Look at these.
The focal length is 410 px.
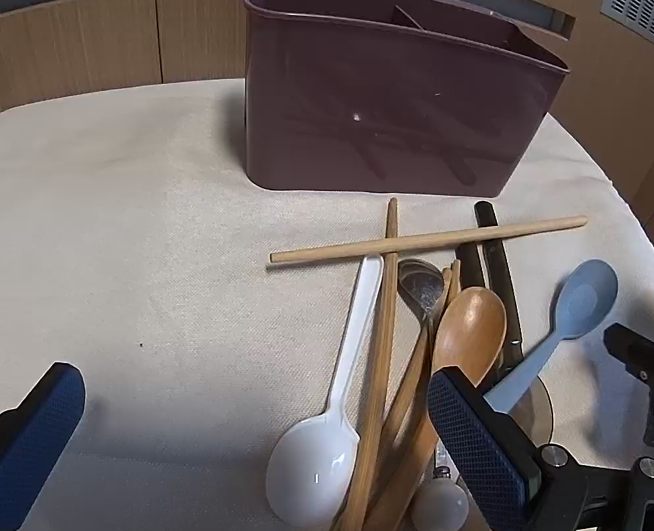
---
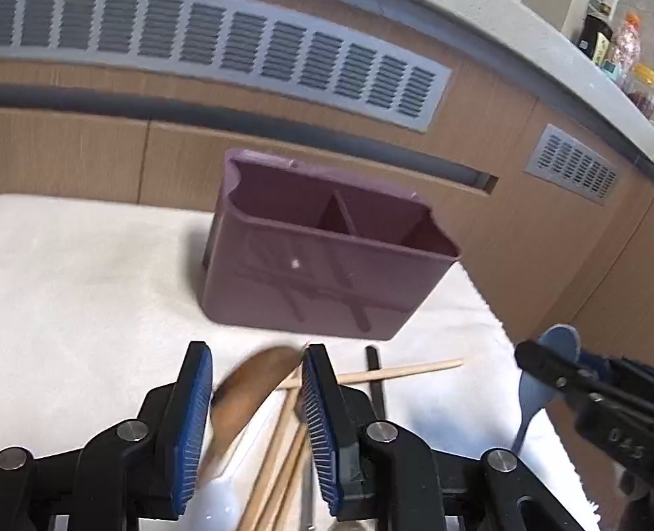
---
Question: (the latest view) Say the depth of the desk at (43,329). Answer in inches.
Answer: 9.1

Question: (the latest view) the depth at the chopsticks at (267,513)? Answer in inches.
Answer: 8.0

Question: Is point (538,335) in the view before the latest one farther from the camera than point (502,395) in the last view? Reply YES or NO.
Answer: NO

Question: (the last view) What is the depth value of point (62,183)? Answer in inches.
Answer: 13.3

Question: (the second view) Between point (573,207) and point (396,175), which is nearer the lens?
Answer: point (396,175)

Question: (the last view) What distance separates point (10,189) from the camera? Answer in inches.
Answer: 12.5

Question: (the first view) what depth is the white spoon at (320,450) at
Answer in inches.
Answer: 5.3

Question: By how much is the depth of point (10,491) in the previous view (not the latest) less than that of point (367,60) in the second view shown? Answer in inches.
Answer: 12.1

